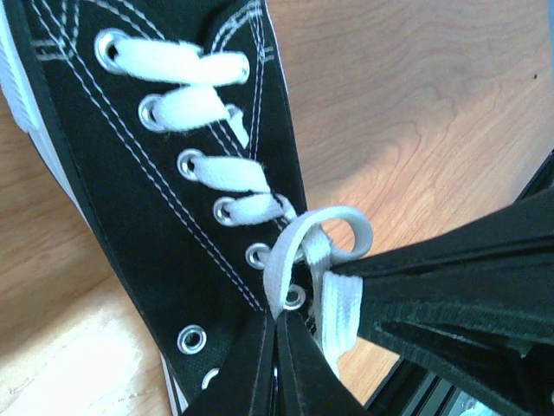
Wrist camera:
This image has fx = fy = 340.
Operator: Which is closer to where the photo was taken from, pixel (254,81) or pixel (101,98)?
Robot: pixel (101,98)
Operator: What distance is pixel (377,55) from the camera at? [cm] Roughly is fine.
Robot: 21
Operator: How far do you reckon pixel (101,98) is from pixel (78,216)? [cm] Roughly is fine.
Robot: 5
Operator: Estimate how far from the lens pixel (252,168) is. [cm] Roughly is fine.
Robot: 9
Operator: What is the distance between pixel (254,81) and pixel (252,168), measured point to point? [cm] Roughly is fine.
Robot: 4
Operator: How distant is pixel (377,55) from pixel (218,251)? [cm] Roughly is fine.
Robot: 17
Operator: What is the distance between the camera and pixel (78,216)? [cm] Roughly is fine.
Robot: 11
